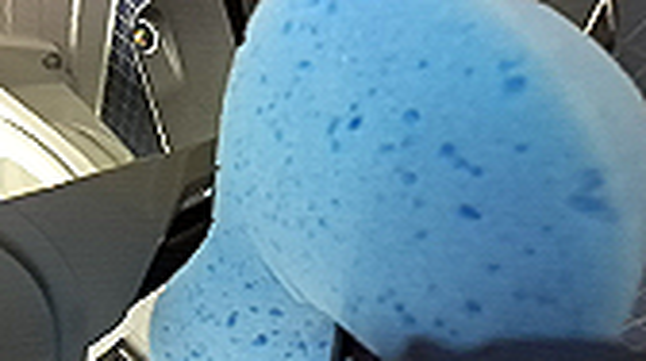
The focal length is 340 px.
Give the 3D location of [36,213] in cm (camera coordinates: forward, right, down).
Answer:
(13.4, -11.2, 1.2)

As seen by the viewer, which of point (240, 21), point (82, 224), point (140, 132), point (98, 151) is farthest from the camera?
point (140, 132)

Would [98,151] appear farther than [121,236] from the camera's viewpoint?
Yes

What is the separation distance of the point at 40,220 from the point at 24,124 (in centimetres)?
68.9

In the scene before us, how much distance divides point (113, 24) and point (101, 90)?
0.206m

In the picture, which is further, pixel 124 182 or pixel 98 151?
pixel 98 151

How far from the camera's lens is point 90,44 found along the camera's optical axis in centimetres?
95.1

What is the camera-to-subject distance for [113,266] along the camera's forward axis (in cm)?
14.8

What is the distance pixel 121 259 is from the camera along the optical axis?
0.500ft

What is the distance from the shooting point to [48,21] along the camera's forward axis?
0.866 meters

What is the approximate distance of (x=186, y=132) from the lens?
0.609m

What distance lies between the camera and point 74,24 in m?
0.917

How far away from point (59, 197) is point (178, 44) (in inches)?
19.42

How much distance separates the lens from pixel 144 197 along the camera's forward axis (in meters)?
0.173

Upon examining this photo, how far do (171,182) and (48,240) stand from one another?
0.069m

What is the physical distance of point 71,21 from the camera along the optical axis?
2.991 ft

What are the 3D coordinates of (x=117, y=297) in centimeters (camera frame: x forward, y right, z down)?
(14.9, -8.8, 5.1)

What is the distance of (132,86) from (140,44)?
1.501 ft

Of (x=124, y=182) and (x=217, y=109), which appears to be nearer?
(x=124, y=182)

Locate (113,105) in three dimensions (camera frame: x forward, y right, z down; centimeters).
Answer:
(104.5, -62.6, -24.4)

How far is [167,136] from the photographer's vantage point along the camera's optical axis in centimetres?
63.3

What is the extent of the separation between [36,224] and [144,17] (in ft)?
1.829

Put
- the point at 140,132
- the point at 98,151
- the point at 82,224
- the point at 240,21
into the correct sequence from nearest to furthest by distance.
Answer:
the point at 82,224 < the point at 240,21 < the point at 98,151 < the point at 140,132
